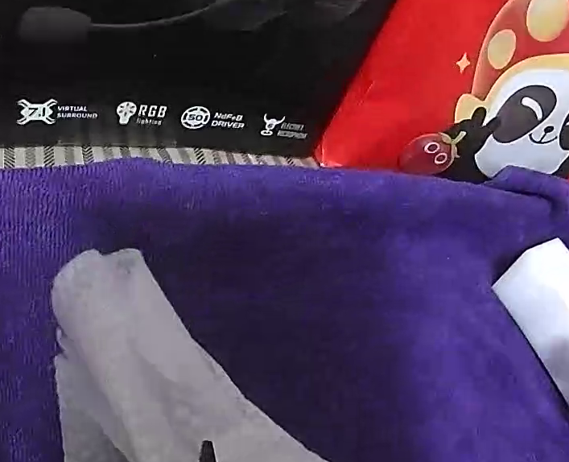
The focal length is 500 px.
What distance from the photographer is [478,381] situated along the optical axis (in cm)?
18.7

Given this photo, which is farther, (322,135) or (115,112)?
(322,135)

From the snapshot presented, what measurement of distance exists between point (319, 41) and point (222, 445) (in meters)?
0.150

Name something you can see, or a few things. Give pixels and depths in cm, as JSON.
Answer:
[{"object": "white wipe", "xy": [154, 392], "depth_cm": 10.6}, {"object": "purple towel", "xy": [339, 286], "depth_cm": 18.1}]

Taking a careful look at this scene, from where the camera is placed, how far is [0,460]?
0.093 meters

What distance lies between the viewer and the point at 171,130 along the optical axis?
19.5 centimetres

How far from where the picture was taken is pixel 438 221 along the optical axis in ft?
0.687

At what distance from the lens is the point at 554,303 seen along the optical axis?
0.207 meters

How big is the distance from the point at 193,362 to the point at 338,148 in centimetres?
13.8

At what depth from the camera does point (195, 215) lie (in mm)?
146

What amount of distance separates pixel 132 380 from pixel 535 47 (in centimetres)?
22.2

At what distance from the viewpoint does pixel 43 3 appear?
0.435 ft

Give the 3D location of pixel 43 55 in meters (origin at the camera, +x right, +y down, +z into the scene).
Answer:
(-0.076, -0.063, 0.146)

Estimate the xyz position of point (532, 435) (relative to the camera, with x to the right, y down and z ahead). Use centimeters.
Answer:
(11.3, 8.0, 18.3)

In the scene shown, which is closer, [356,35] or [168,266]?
[168,266]

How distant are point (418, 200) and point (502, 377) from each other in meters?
0.083

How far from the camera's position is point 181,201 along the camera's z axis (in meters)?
0.142

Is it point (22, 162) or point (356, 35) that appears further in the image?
point (356, 35)
